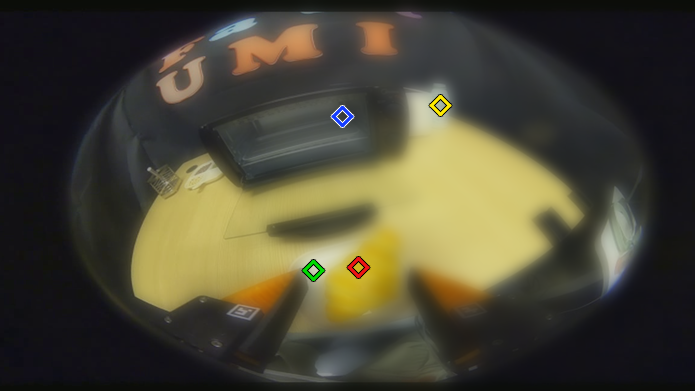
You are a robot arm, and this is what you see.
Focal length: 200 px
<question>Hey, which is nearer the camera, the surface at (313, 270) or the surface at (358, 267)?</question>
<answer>surface at (358, 267)</answer>
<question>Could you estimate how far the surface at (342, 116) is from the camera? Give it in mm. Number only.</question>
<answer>461</answer>
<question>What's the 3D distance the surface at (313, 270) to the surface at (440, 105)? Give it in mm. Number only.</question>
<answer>547</answer>
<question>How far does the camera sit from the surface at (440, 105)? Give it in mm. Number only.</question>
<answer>457</answer>
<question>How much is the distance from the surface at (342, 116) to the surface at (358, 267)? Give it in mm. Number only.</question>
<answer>419</answer>
